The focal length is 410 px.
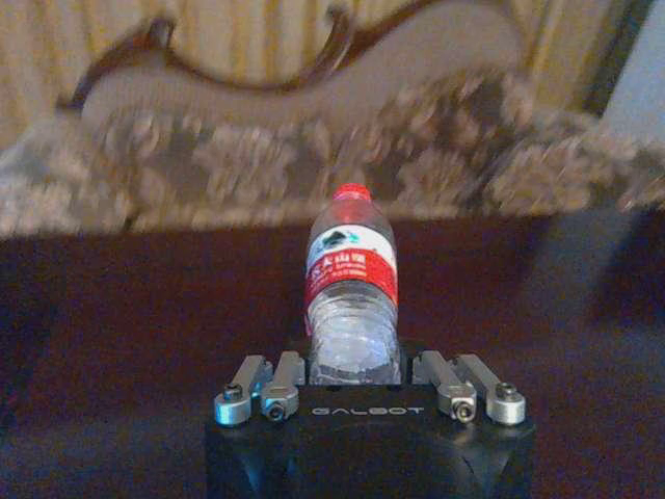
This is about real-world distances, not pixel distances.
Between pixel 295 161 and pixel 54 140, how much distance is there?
0.671 m

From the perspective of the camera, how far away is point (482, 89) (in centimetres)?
137.5

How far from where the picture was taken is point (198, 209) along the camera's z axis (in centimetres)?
122.8

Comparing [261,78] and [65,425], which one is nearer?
[65,425]

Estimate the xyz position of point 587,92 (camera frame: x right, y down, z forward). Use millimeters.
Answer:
(1542, -995, 2471)

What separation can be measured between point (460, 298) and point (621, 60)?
248.3 centimetres

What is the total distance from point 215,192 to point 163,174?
0.502 feet

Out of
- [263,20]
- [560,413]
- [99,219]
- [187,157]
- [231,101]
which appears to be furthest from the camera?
[263,20]

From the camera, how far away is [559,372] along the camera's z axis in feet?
0.916

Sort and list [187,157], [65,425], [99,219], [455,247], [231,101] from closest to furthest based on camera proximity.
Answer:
[65,425] < [455,247] < [99,219] < [187,157] < [231,101]

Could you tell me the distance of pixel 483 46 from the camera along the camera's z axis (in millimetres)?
1526

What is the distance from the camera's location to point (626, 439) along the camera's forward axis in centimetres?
24.3

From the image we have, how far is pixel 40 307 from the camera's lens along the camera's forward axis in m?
0.284

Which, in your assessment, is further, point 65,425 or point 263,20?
point 263,20

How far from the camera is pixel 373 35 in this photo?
4.852ft

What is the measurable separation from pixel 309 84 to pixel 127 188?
0.729 m

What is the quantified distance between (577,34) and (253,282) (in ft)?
8.958

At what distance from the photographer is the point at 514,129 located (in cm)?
144.2

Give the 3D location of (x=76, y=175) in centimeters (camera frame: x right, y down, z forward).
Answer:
(-63.0, -19.5, 98.9)

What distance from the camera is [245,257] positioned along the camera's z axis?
1.174 feet

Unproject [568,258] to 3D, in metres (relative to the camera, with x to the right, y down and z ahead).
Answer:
(0.237, 0.003, 0.411)

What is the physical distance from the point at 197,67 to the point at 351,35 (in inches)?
21.59

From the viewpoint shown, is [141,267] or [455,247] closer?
[141,267]
